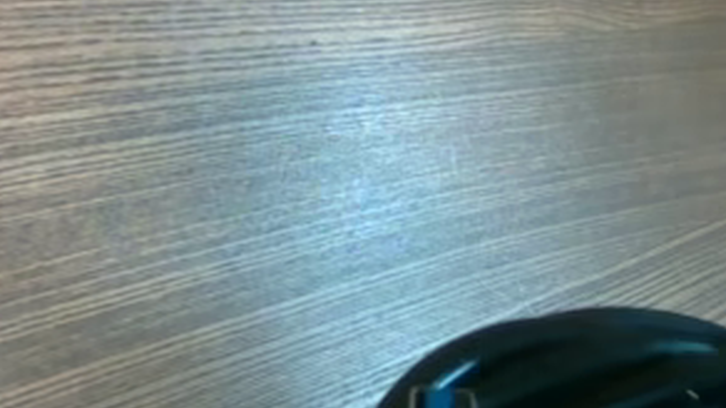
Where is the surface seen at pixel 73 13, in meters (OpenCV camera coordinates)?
(-0.085, -0.056, 0.244)

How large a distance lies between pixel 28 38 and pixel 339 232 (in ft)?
0.407

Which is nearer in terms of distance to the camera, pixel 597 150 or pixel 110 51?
pixel 110 51

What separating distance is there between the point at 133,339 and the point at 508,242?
0.174 m

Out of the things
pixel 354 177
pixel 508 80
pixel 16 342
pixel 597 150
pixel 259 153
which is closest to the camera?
pixel 16 342

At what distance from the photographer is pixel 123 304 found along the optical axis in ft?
0.831

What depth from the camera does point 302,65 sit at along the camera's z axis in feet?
0.961

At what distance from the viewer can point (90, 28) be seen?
9.73 inches

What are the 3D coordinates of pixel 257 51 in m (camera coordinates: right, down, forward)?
(-0.036, -0.052, 0.281)

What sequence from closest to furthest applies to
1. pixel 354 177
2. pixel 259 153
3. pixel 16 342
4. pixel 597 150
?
pixel 16 342, pixel 259 153, pixel 354 177, pixel 597 150

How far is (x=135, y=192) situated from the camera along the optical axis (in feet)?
0.838

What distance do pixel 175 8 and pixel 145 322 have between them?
0.330ft

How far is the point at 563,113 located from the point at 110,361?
236mm

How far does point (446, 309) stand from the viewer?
0.337 m

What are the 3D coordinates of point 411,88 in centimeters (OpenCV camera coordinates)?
(2.0, -4.6, 32.4)

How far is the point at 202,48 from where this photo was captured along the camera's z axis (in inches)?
10.59

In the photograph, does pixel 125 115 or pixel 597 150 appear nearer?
pixel 125 115

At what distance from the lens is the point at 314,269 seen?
0.971 ft

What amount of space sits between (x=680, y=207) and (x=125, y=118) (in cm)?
31.8

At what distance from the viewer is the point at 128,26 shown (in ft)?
0.833

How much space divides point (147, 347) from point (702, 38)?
0.360 m

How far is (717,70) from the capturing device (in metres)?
0.468

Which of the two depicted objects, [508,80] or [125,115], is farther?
[508,80]
